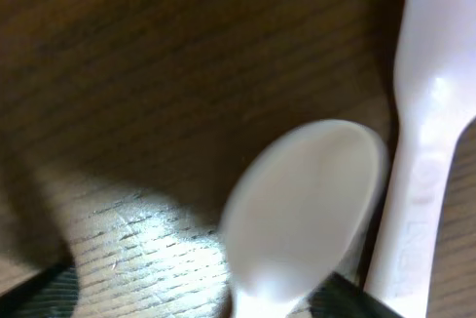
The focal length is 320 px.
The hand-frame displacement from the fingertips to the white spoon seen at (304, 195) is 2.9cm right, 3.3cm up and 0.0cm back.
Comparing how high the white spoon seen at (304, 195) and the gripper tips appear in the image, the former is higher.
